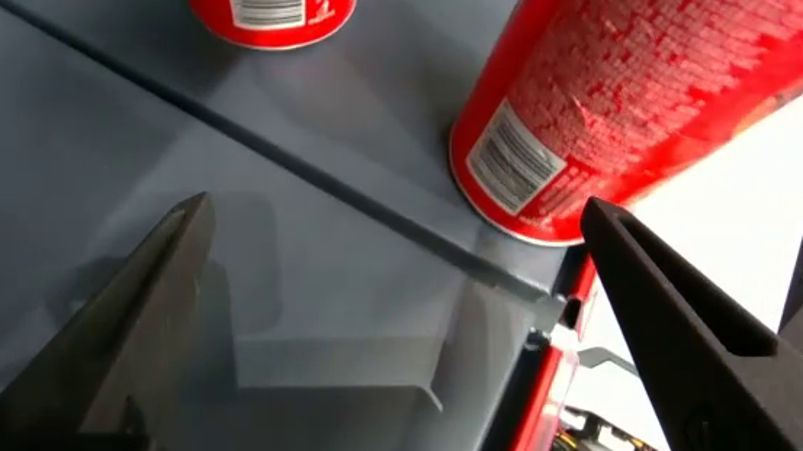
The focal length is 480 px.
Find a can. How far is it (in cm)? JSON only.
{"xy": [651, 52], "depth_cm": 9.2}
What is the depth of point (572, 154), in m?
0.122
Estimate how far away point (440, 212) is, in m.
0.168
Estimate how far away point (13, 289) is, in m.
0.143
